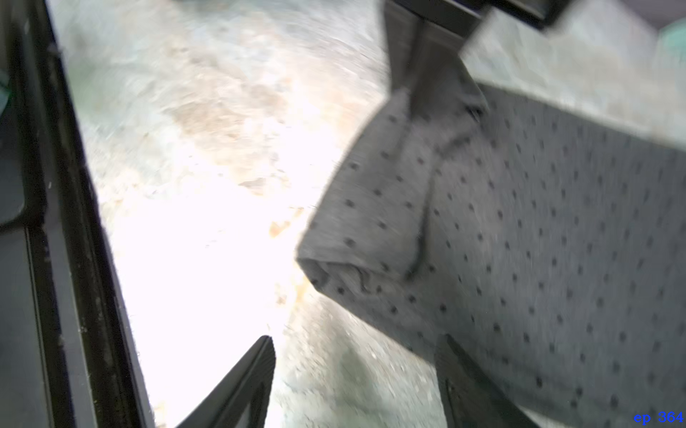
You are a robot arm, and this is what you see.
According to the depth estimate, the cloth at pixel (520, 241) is 18.6 centimeters from the camera.
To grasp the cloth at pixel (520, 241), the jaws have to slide right.
